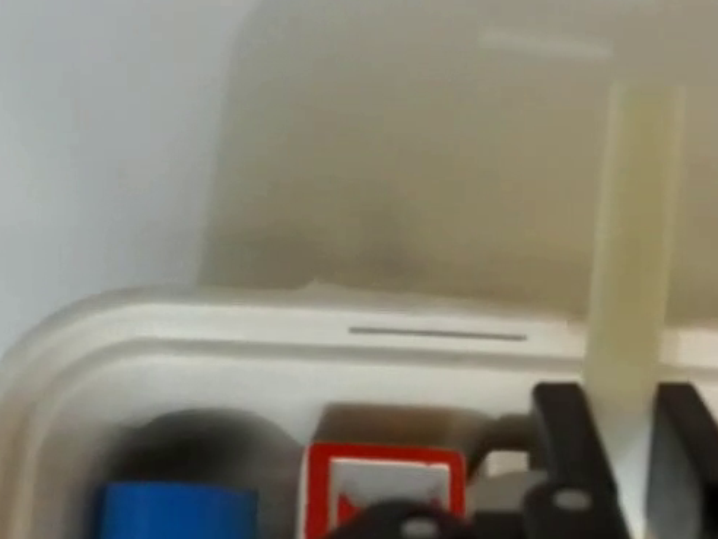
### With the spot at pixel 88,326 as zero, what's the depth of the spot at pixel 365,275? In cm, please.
5.4

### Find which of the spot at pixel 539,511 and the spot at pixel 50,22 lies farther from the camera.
spot at pixel 50,22

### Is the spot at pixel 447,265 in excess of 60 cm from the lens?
No

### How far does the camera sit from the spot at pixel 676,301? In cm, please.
25.1

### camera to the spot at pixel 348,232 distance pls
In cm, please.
24.4

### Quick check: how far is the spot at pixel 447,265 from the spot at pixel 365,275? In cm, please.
1.9

